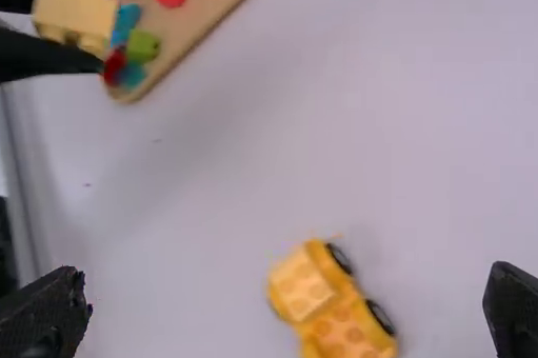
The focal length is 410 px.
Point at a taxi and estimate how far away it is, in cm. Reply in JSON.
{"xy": [333, 311], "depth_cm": 27.8}
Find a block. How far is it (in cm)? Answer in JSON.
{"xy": [76, 17], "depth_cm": 17.8}
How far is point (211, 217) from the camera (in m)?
0.381
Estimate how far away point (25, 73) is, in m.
0.199
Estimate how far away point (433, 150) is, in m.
0.314
